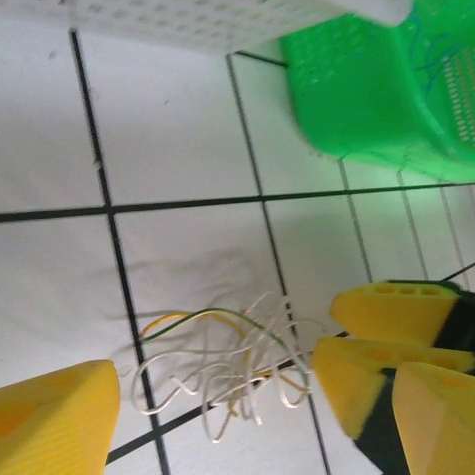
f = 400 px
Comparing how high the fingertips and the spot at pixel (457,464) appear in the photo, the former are higher.
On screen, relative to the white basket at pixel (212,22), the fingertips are lower.
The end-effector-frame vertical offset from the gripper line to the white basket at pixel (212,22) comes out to 3 in up.
